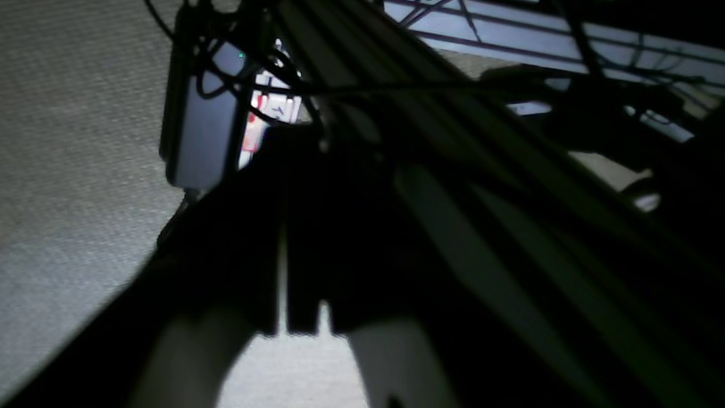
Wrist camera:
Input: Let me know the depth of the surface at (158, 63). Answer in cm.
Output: 57.4
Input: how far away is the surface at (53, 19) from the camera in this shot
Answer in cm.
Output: 51.4
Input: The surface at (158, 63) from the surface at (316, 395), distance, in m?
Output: 0.755
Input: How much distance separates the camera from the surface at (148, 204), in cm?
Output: 67.9
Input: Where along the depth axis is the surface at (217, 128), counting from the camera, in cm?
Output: 57.0
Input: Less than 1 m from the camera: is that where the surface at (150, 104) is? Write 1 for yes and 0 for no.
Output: 1
